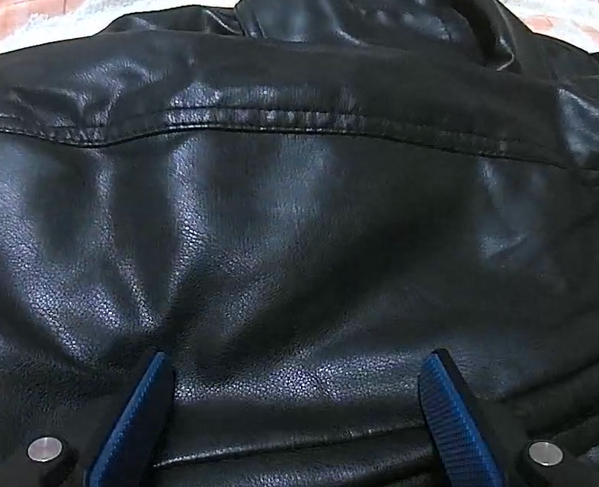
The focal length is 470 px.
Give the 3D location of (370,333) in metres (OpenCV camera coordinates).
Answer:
(0.018, 0.023, 0.118)

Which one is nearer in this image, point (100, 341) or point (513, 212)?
point (100, 341)

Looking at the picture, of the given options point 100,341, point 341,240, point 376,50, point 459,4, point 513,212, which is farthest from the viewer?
point 459,4

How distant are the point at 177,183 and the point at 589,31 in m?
0.418

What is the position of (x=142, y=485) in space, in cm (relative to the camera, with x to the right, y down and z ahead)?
(-3.4, 5.3, 8.9)

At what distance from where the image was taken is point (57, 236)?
0.115m

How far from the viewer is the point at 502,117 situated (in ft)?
0.584

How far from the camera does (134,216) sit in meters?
0.122

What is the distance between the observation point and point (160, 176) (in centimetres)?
13.0

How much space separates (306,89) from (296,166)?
3.4 cm

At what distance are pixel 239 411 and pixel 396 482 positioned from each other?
4.2cm

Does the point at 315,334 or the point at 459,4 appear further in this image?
the point at 459,4

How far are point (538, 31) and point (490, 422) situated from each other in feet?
1.149

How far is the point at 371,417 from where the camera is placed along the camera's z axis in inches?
4.11

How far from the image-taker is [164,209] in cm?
12.4

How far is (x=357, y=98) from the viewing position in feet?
0.521

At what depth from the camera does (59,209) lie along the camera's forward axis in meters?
0.119
